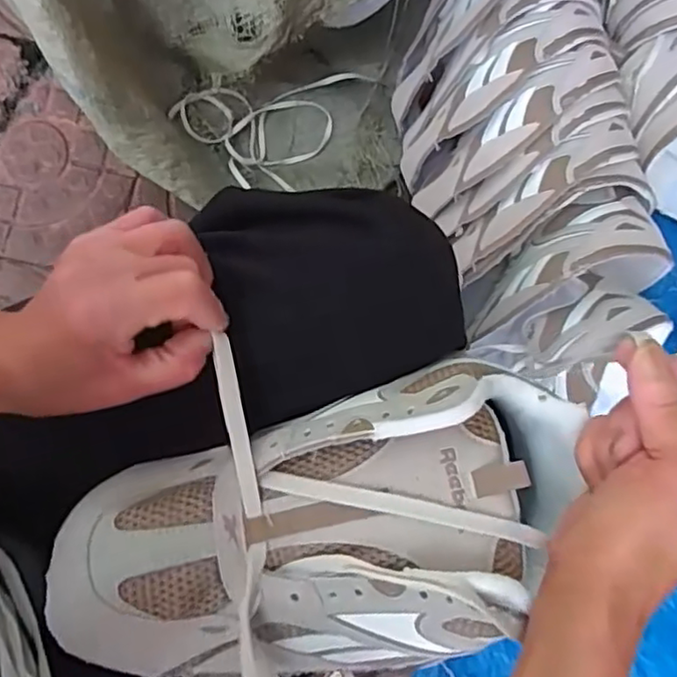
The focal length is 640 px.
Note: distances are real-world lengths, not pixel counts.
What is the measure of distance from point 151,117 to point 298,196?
0.348 metres

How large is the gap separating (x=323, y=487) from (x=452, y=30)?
503 millimetres

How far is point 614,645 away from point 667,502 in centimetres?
5.3

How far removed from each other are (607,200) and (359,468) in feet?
1.414

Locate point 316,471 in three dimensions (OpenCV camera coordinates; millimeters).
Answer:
(-10, 59, 295)

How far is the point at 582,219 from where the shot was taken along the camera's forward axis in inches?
23.05

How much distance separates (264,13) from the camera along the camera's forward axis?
544mm

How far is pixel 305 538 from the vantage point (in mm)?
288

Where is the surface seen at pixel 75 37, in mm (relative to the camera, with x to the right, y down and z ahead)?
(-223, -256, 520)

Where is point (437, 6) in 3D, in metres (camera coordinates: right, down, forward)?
(0.103, -0.345, 0.634)

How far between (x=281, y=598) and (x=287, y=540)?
2.3cm

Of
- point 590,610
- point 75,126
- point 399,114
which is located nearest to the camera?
point 590,610

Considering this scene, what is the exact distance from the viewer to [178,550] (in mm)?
282

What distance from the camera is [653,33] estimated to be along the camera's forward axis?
0.612 metres

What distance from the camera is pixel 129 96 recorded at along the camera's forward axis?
1.920ft

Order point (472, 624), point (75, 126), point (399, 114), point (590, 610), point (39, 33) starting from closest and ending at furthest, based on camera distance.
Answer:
point (590, 610)
point (472, 624)
point (39, 33)
point (399, 114)
point (75, 126)

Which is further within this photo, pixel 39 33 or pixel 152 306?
pixel 39 33

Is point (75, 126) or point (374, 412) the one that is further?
point (75, 126)

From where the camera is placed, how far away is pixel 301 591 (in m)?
0.284

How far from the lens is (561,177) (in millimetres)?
575

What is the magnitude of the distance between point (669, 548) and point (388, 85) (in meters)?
0.614

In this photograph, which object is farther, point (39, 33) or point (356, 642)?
point (39, 33)

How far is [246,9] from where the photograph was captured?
55.0cm
